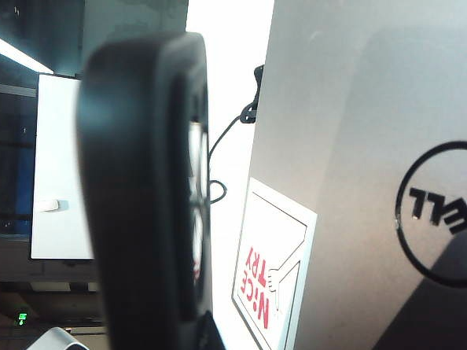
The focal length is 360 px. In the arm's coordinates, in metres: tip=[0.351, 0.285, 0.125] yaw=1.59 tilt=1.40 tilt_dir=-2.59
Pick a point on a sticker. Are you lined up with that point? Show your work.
Sticker: at (273, 268)
Spot straight below the gripper: (396, 338)
Offset right in the image ≈ -0.085 m
Offset up in the image ≈ 0.042 m
Image right, in the arm's axes = (cos(yaw), sin(yaw)) = (cos(1.59), sin(1.59)) = (-0.019, 1.000)
Image up, in the arm's axes = (-sin(yaw), cos(yaw)) = (-1.000, -0.019)
Move = offset right × image right + offset up × image up = -0.085 × (-0.019, 1.000) + 0.042 × (-1.000, -0.019) = (-0.040, -0.086) m
New position = tip + move = (0.351, 0.285) + (-0.040, -0.086) = (0.311, 0.199) m
Distance to move = √((-0.040)² + (-0.086)²) = 0.095 m
Lined up (within 0.02 m)? 0.095 ≥ 0.02, so no
